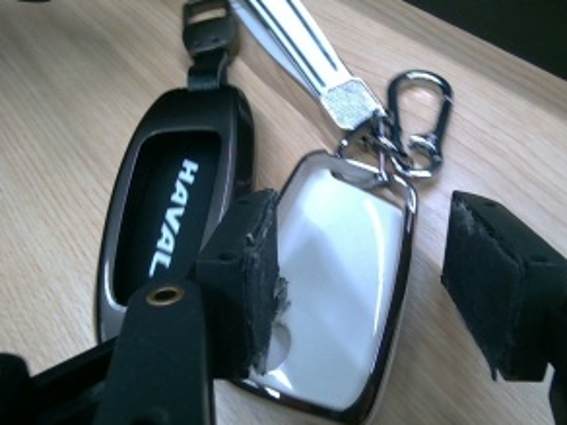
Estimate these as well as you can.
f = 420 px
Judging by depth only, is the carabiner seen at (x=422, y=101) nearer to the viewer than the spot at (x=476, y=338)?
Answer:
No
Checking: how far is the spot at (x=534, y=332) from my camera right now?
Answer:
About 6.5cm
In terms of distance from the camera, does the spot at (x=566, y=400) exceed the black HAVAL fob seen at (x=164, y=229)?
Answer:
No
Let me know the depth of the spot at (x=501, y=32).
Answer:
About 13.7cm
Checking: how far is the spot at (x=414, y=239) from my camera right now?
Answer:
About 11.3cm
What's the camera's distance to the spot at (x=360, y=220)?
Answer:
About 10.9cm
